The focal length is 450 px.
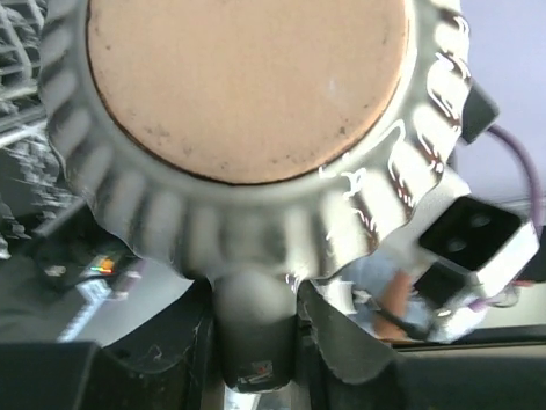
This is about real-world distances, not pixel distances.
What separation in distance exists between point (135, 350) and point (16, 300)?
0.496 meters

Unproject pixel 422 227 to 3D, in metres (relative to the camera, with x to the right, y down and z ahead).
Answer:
(0.081, 0.012, 0.247)

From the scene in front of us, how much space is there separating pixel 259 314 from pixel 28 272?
0.502 m

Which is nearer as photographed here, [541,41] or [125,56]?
[125,56]

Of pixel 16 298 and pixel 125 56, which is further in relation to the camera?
pixel 16 298

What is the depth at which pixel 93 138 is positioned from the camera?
88 mm

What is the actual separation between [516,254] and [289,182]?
7.23 inches

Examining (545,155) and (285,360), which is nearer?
(285,360)

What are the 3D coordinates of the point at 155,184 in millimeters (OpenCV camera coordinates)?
(-23, -4, 87)

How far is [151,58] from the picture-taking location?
8.3 centimetres

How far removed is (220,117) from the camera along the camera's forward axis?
8.2 centimetres

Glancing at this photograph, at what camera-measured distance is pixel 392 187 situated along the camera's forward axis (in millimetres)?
90

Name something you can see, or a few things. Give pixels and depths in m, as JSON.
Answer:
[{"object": "handle", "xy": [254, 321], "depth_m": 0.095}]

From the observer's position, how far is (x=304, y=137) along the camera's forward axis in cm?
8.2

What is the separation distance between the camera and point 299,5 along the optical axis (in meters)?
0.083

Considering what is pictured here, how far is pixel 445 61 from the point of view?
0.292ft

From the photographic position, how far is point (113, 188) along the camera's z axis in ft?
0.299

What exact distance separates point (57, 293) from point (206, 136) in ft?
1.756
